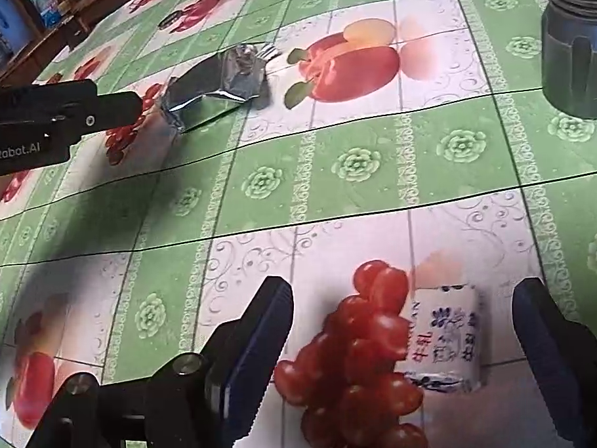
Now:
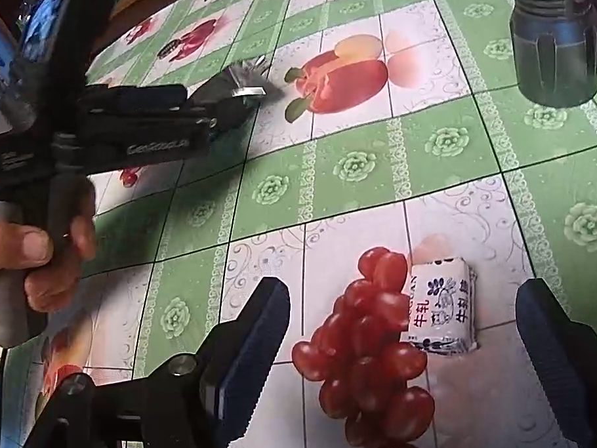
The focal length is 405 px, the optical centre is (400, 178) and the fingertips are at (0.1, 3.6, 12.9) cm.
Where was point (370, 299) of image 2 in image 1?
[364, 320]
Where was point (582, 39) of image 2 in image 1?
out of view
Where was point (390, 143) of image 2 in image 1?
[397, 142]
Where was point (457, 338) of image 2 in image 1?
[462, 379]
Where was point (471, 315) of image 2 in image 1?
[478, 352]
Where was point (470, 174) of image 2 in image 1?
[485, 185]
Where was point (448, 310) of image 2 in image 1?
[453, 346]
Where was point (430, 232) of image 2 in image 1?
[437, 248]
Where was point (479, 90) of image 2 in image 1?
[499, 91]
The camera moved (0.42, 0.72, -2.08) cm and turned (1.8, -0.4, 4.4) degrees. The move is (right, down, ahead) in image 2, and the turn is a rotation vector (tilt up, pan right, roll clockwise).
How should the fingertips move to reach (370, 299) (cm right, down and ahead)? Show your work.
In image 1: (364, 320)
Lens distortion: small
Corrected for the turn = (364, 320) rotated by (-1.8, 0.4, -4.4) degrees = (378, 337)
Shift in y = 337 - 299 = 38 px
Pixels from centre = 337 - 178 = 159 px
Depth = (focal length * move down - pixels from centre * move ahead) / shift = (405 * 0.72 - 159 * (-2.08)) / 38 = (291.6 - (-330.72)) / 38 = 622.32 / 38 = 16.4 cm
Right of the camera: about -1.3 cm
Down from the camera: about 5.1 cm
From the fingertips = (right, down, depth) - fingertips = (-1.3, 5.1, 16.4) - (0.1, 3.6, 12.9) = (-1.4, 1.5, 3.5) cm
Would closing now pinch that exact spot? no
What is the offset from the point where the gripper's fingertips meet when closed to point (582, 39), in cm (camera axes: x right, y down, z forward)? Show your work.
In image 1: out of view, so can't triangulate
Depth: about 16.4 cm
Right of the camera: about 8.3 cm
Down from the camera: about -6.4 cm
From the fingertips = (right, down, depth) - fingertips = (8.3, -6.4, 16.4) - (0.1, 3.6, 12.9) = (8.2, -10.0, 3.5) cm
Would closing now pinch that exact spot? no
